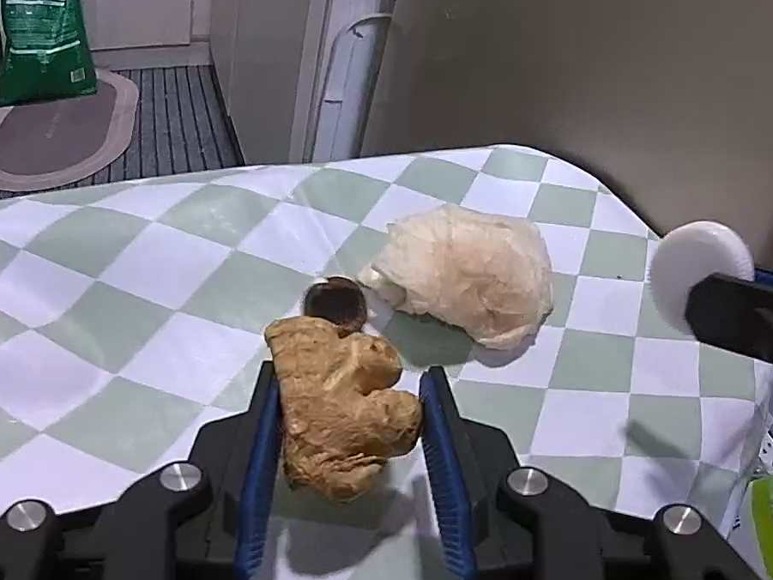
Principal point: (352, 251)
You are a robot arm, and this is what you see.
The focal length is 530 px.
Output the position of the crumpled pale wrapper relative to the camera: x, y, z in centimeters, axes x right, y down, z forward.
(3.7, 0.9, 17.1)
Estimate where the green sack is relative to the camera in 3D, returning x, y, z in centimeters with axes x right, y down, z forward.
(-72.1, -53.1, 101.3)
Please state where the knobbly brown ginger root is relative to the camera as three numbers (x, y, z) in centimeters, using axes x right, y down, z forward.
(-0.1, 3.4, 10.3)
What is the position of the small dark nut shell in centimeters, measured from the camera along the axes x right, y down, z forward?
(-0.5, 1.8, 16.5)
